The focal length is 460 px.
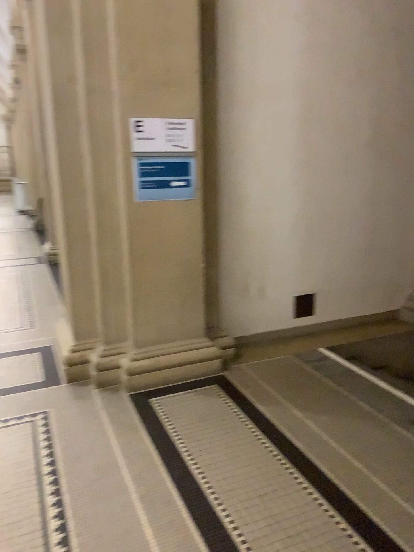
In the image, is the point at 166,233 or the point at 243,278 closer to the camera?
the point at 166,233

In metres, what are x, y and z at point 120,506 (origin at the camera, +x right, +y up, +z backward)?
(-0.40, -1.07, -2.10)

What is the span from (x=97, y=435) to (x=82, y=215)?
1.47 meters

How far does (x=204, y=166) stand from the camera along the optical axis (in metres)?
3.33

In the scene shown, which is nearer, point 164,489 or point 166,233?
point 164,489

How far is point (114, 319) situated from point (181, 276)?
22.5 inches

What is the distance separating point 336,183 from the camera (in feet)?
13.0

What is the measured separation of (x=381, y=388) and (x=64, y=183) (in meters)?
2.59

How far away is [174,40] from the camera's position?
2.88 m

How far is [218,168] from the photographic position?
3.46m

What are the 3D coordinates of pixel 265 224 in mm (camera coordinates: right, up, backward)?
(470, 410, -3754)

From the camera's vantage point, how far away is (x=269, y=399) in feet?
9.95

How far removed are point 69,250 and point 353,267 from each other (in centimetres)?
252

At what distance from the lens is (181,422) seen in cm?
278

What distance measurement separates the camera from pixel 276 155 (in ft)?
12.0

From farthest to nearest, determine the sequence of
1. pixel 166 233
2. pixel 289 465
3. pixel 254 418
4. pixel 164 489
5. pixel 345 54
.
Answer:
1. pixel 345 54
2. pixel 166 233
3. pixel 254 418
4. pixel 289 465
5. pixel 164 489

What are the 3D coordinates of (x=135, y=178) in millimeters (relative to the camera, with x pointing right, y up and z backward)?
(-467, 618, -2969)

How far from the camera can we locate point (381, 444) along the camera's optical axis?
2.52 m

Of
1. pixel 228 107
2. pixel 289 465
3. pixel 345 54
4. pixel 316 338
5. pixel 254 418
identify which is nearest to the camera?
pixel 289 465

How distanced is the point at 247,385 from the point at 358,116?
2.44 metres

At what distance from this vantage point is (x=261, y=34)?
3.39 metres

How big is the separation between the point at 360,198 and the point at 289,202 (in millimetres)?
733

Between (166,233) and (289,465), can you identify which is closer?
(289,465)
